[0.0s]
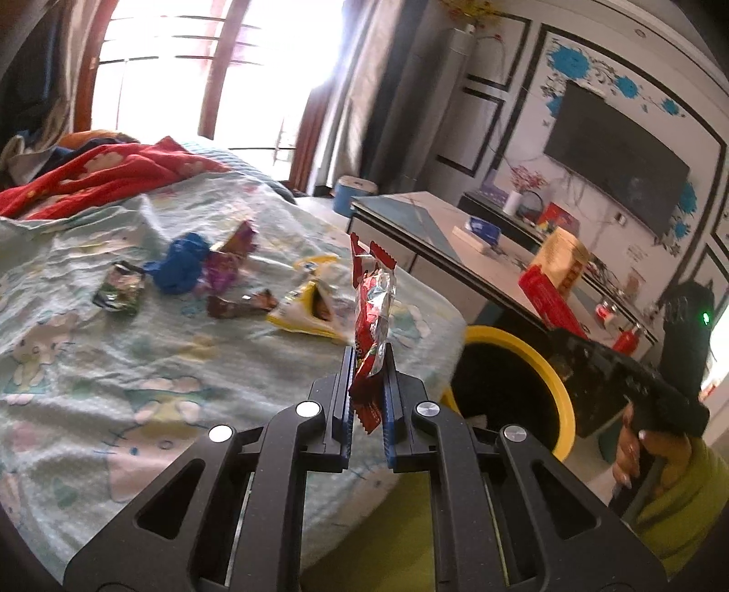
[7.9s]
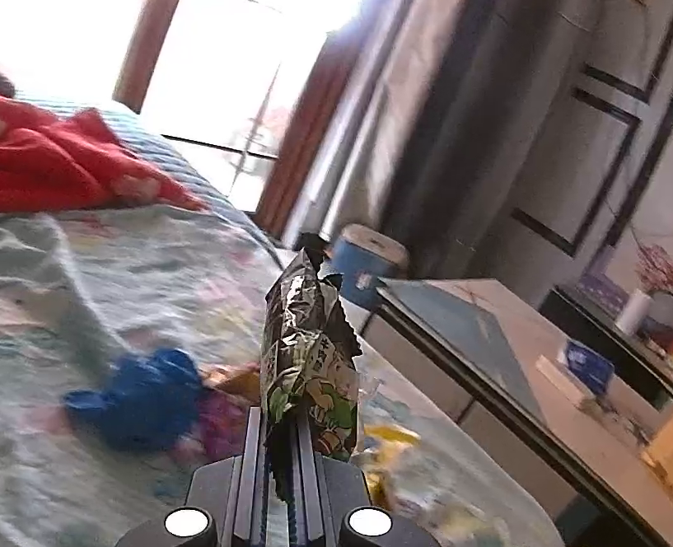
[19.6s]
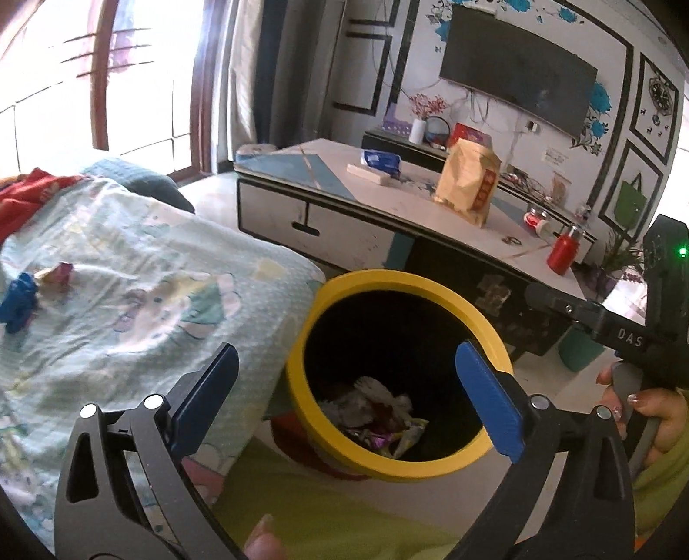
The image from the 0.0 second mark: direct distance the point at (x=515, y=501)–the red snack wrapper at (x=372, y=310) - 0.09 m.
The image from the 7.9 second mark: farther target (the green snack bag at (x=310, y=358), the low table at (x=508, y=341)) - The low table.
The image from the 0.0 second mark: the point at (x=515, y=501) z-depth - 0.05 m.
